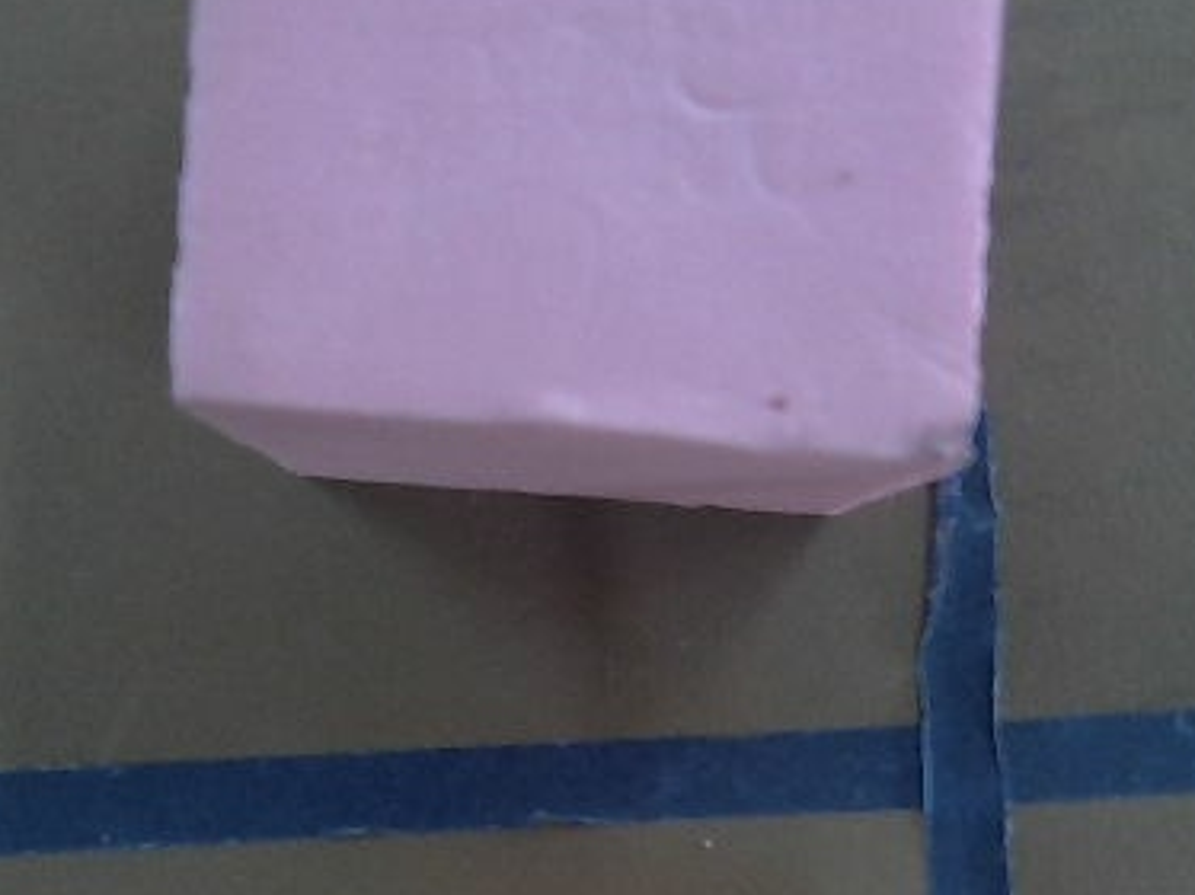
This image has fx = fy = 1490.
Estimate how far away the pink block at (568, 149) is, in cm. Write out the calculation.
Actual size ≈ 6.0 cm
Edges: (185, 125), (992, 177)
Apparent size = sqrt((992 - 185)^2 + (177 - 125)^2) = 809 px
Distance = focal length * actual size / apparent size = 1490 * 6.0 / 809 = 11.1 cm
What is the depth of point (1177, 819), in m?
0.172
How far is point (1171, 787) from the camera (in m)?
0.172
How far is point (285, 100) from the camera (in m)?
0.110
